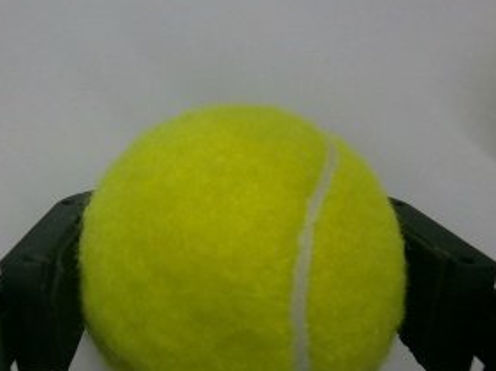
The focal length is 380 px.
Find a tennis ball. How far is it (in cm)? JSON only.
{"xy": [241, 250], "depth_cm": 5.5}
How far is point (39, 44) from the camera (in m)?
0.15
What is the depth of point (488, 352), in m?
0.07
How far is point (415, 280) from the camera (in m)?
0.08
